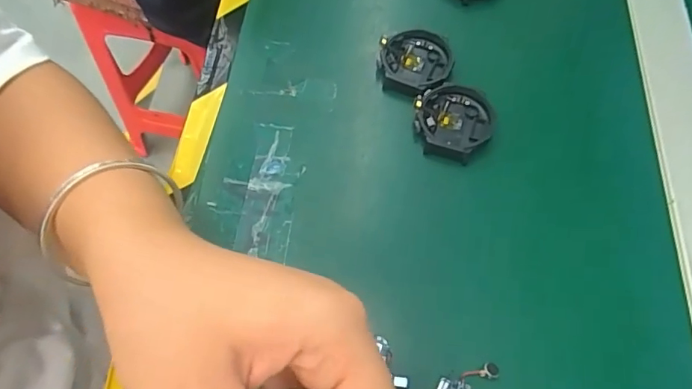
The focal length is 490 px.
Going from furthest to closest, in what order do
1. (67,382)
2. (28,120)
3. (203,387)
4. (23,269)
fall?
(23,269)
(67,382)
(28,120)
(203,387)

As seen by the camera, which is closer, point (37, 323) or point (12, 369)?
point (12, 369)

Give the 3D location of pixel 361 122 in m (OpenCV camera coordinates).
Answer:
(0.010, -0.047, 0.319)

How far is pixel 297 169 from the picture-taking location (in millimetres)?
303

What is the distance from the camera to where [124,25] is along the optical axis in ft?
2.611

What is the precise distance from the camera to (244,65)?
338 millimetres

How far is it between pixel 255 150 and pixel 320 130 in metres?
0.043

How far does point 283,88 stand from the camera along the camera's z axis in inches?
12.97

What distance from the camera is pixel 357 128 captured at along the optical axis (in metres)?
0.317

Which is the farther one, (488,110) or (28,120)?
(488,110)

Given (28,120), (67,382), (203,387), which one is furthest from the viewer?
(67,382)

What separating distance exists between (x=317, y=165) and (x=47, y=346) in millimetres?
194

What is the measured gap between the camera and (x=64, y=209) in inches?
7.69

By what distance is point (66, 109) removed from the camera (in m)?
0.251

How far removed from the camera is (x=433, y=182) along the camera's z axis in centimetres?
30.6

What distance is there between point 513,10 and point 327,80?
0.260m

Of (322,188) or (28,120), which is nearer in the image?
(28,120)

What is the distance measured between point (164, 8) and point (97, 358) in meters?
0.492

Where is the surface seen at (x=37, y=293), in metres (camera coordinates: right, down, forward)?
(-0.200, 0.064, 0.311)

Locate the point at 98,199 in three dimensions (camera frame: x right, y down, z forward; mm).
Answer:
(-100, 2, 194)

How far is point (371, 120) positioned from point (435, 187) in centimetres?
6.1

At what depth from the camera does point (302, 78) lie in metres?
0.332
